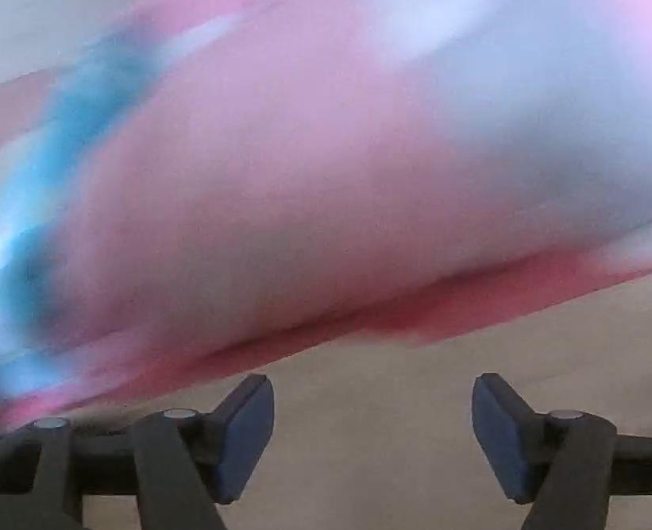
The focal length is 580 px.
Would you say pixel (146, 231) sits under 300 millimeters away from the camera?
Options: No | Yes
No
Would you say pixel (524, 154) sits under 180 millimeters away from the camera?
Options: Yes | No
No
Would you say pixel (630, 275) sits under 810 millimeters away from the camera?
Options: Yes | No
Yes
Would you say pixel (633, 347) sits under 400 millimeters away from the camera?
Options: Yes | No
Yes
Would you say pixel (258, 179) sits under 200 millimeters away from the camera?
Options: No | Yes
No
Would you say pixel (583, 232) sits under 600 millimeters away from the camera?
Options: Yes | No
Yes
